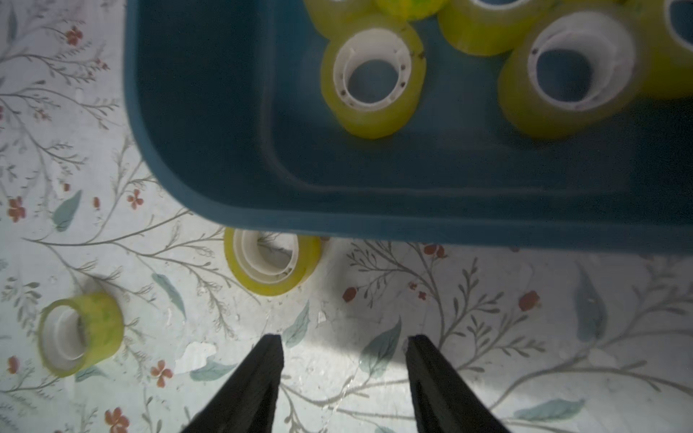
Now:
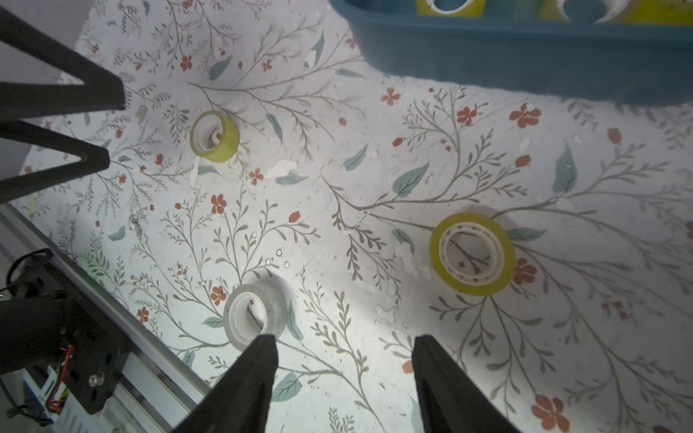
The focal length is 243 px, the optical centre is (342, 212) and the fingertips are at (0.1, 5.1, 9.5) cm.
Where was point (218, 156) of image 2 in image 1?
[97, 355]
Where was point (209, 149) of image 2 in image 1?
[76, 357]
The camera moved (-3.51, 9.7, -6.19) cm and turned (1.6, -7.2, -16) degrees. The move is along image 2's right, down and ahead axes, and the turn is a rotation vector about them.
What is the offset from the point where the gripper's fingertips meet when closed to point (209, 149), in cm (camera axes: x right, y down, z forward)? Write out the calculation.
In image 1: (76, 357)
Lens distortion: small, but non-square pixels can throw off triangulation
Depth ≈ 22.8 cm
Right of the camera ≈ -12.6 cm
Down from the camera ≈ -5.5 cm
From the fingertips = (right, down, depth) - fingertips = (-12.6, -5.5, 22.8) - (0.1, 5.1, 9.5) = (-12.7, -10.6, 13.3) cm
Is that point where the fingertips would close? no
